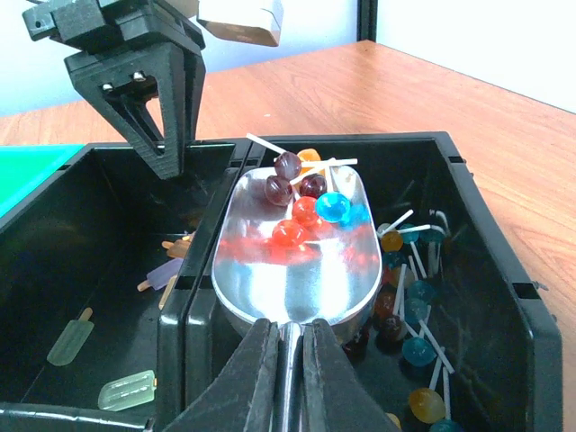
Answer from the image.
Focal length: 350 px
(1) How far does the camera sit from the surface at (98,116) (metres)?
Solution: 0.490 m.
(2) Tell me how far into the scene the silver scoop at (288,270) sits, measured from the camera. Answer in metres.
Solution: 0.143 m.
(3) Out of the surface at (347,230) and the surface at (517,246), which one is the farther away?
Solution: The surface at (517,246).
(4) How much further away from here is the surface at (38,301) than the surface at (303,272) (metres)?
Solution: 0.051 m.
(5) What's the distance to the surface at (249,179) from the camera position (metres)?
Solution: 0.170 m.
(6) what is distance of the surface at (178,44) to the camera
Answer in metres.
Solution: 0.206 m.
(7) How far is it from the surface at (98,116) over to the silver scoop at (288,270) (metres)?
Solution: 0.466 m.
